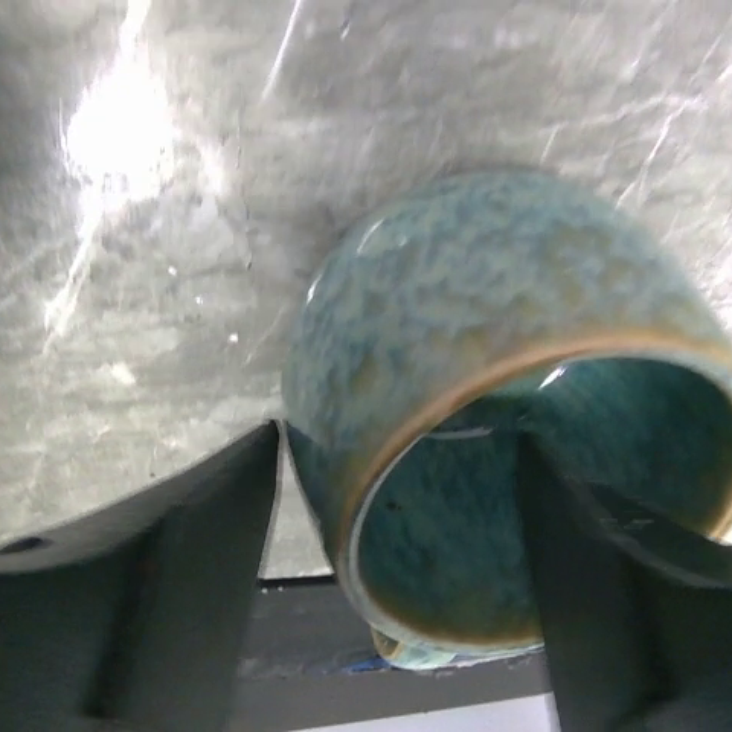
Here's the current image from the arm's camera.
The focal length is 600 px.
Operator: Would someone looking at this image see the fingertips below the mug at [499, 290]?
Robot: Yes.
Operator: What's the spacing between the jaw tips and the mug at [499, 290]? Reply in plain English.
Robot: The straight-line distance between the gripper tips and the mug is 6.0 centimetres.
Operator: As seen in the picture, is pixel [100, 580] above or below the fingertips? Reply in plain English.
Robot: In the picture, pixel [100, 580] is below the fingertips.
